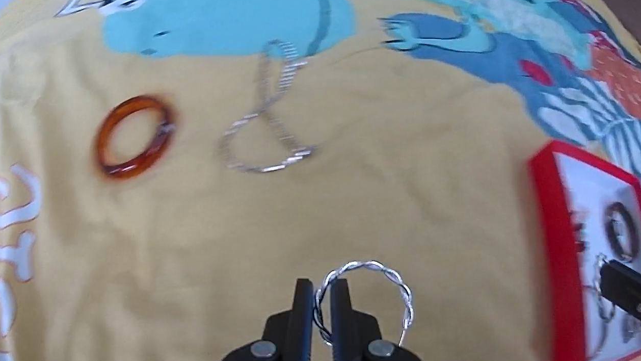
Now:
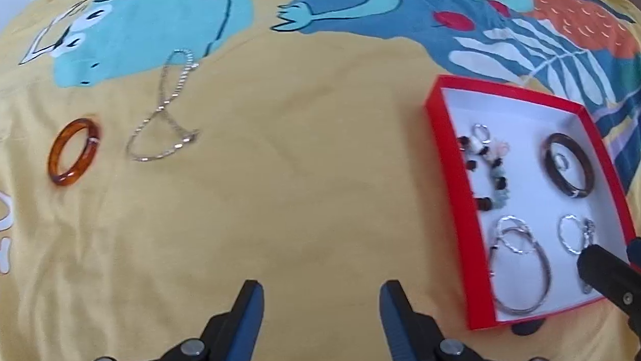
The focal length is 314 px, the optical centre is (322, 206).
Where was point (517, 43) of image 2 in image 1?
[588, 107]
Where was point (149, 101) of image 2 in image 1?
[247, 93]
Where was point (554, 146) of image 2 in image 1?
[614, 213]
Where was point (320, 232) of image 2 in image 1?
[454, 284]
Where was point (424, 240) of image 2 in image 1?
[532, 297]
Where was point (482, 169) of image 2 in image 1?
hidden
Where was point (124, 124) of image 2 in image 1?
[214, 114]
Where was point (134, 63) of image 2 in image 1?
[218, 43]
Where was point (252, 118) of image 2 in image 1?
[379, 144]
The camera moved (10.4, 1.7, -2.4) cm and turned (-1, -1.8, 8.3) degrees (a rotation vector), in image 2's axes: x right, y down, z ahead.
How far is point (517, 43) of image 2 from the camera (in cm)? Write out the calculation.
In image 1: (588, 107)
Lens distortion: too large to triangulate
Depth by eye ~ 32.1 cm
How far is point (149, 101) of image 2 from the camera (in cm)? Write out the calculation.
In image 1: (247, 93)
Lens distortion: too large to triangulate
Depth by eye ~ 26.4 cm
